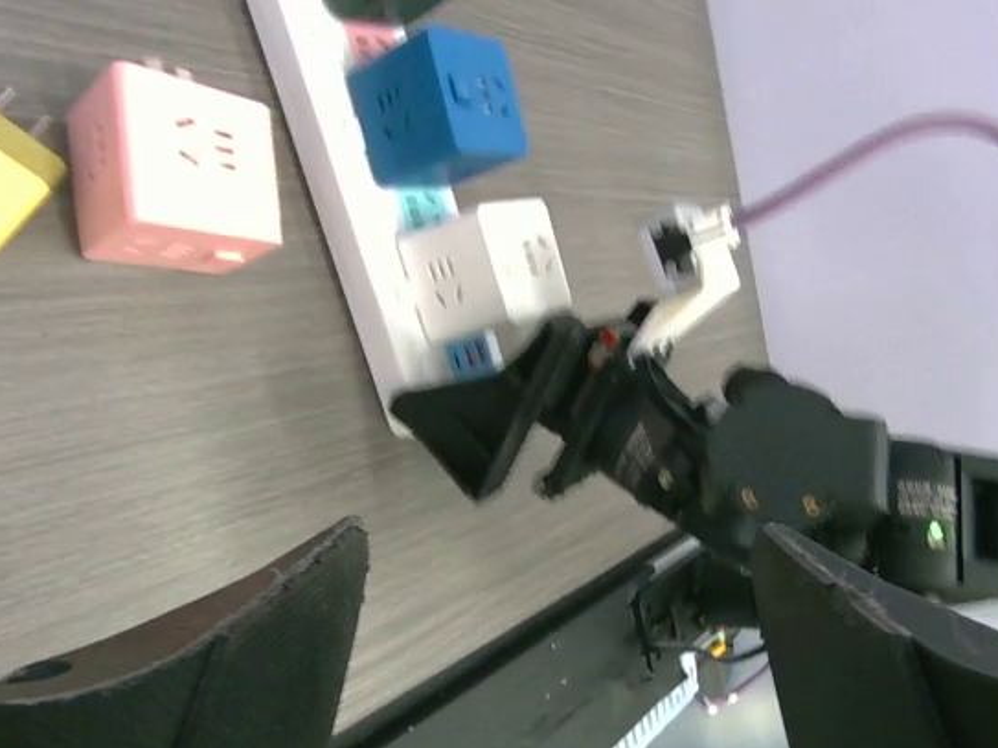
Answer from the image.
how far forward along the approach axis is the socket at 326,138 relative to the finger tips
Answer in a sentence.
Counting only the direction the gripper points, the socket at 326,138 is ahead of the jaw tips by 259 mm.

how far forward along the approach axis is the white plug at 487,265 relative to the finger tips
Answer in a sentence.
Counting only the direction the gripper points, the white plug at 487,265 is ahead of the jaw tips by 217 mm.

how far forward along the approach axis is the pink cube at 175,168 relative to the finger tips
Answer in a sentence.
Counting only the direction the gripper points, the pink cube at 175,168 is ahead of the jaw tips by 168 mm.

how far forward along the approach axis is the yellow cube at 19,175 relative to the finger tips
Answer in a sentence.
Counting only the direction the gripper points, the yellow cube at 19,175 is ahead of the jaw tips by 155 mm.

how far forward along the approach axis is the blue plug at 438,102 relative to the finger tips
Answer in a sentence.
Counting only the direction the gripper points, the blue plug at 438,102 is ahead of the jaw tips by 253 mm.

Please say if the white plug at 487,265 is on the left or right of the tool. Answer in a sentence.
The side of the gripper that the white plug at 487,265 is on is the left.

